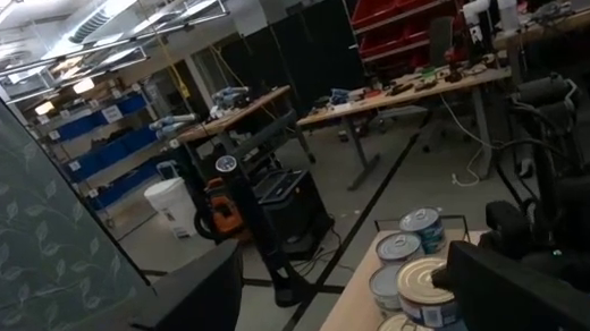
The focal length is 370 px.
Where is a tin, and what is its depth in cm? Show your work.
Position in the image: (429, 305)
Opposite edges: (416, 259), (434, 326)
Apparent span = √((434 - 416)² + (326 - 259)²) = 69 px
Actual span ≈ 8.7 cm
Depth = focal length · actual span / apparent span = 370 · 8.7 / 69 = 46.7 cm
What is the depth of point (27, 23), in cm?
511.2
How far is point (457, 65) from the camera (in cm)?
290.1
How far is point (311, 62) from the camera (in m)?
4.764
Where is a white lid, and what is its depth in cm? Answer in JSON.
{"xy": [167, 186], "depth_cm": 365.6}
